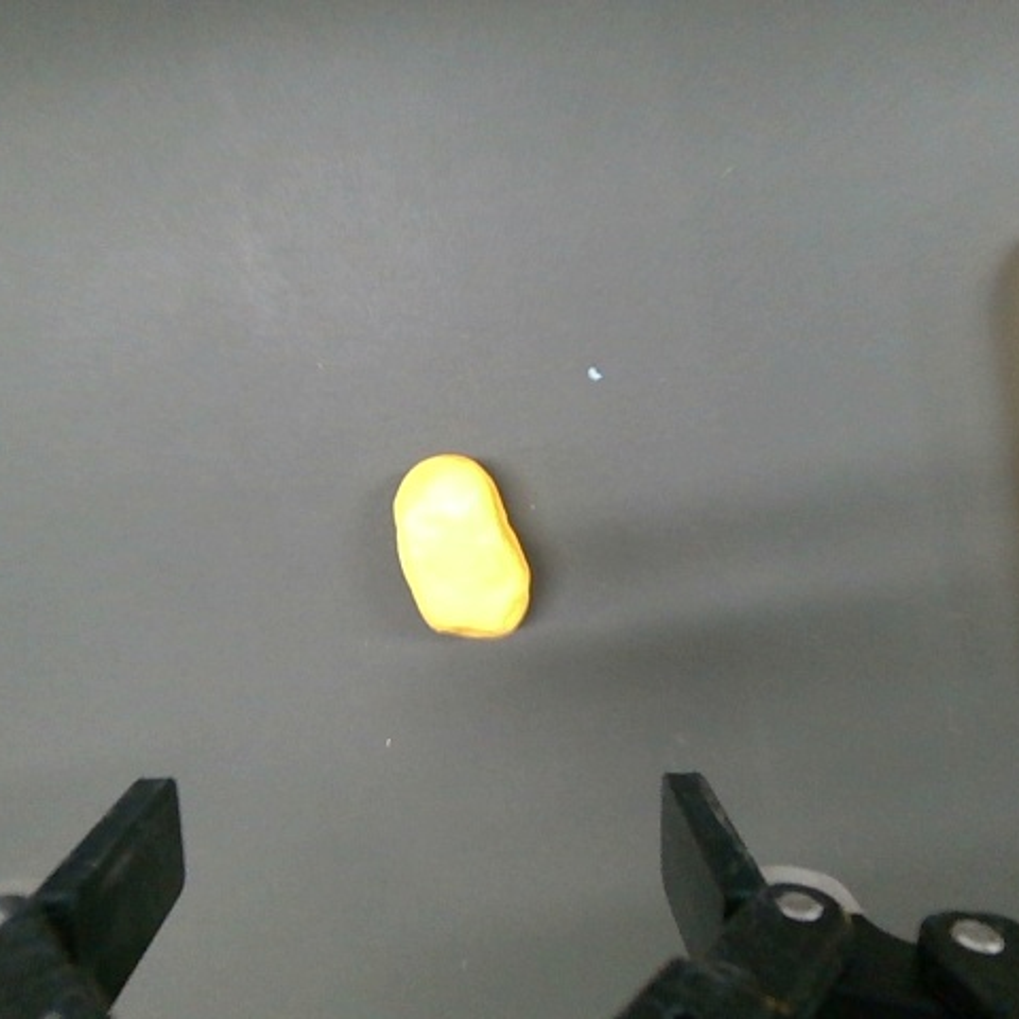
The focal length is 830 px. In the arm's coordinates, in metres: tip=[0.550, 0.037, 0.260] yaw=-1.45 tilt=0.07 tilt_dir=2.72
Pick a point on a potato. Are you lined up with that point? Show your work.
Potato: pixel (463, 548)
Spot straight below the gripper: (471, 579)
Offset right in the picture ≈ -0.003 m
Offset up in the picture ≈ 0.015 m
Picture right, in the arm's axes = (cos(yaw), sin(yaw)) = (cos(-1.45), sin(-1.45)) = (0.121, -0.993)
Picture up, in the arm's axes = (-sin(yaw), cos(yaw)) = (0.993, 0.121)
Move = offset right * picture right + offset up * picture up = -0.003 * (0.121, -0.993) + 0.015 * (0.993, 0.121) = (0.015, 0.005) m
Target = tip + move = (0.550, 0.037) + (0.015, 0.005) = (0.565, 0.042) m
Distance to move = sqrt(0.015^2 + 0.005^2) = 0.016 m
Lined up (within 0.02 m)? 0.016 < 0.02, so yes
